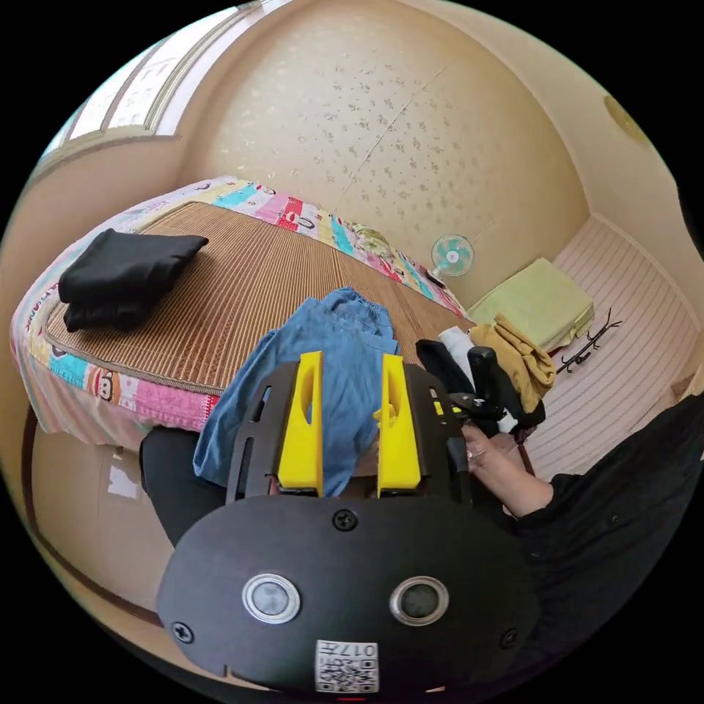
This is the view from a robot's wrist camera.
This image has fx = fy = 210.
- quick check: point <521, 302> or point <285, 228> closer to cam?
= point <285, 228>
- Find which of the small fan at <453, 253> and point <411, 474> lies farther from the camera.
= small fan at <453, 253>
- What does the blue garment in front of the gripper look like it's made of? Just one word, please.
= Denim
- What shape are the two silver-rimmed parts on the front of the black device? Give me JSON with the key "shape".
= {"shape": "round"}
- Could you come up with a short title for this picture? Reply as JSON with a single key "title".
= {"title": "Sorting Clothes on a Bed with a Gripper"}
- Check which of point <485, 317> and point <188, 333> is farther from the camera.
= point <485, 317>
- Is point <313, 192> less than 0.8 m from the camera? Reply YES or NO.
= NO
